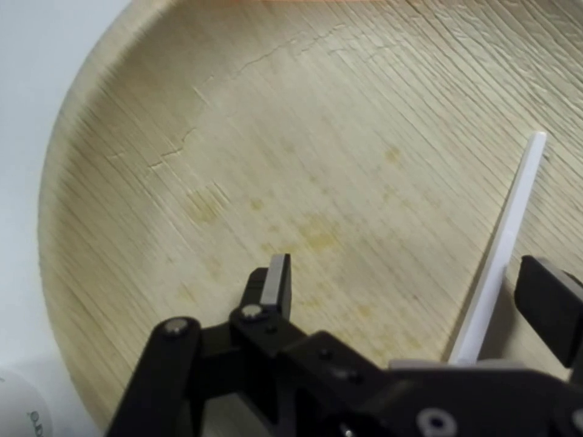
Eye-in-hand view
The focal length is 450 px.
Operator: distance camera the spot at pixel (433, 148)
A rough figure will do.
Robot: 173 millimeters.
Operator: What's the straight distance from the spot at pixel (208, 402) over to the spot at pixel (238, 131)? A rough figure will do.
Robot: 110 millimeters.
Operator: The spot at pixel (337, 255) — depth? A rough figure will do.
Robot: 181 millimeters.
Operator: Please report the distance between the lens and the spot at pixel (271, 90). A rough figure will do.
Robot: 177 millimeters.
